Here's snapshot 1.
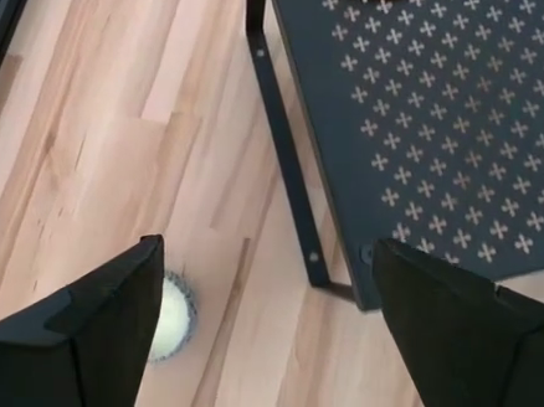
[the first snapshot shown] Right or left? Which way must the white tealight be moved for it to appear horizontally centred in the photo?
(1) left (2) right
(2) right

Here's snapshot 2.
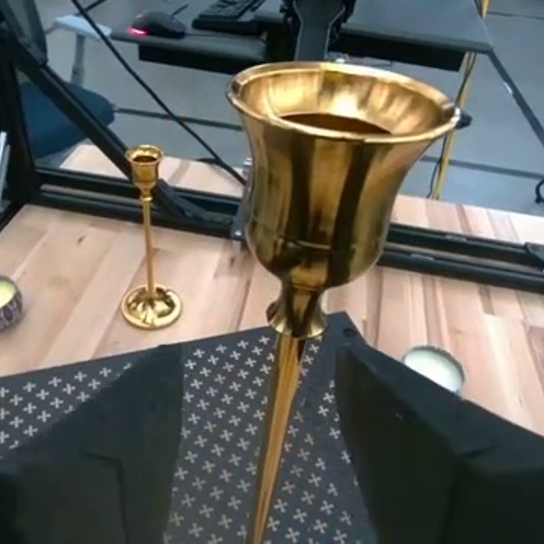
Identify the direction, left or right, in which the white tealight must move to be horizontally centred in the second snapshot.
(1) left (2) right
(1) left

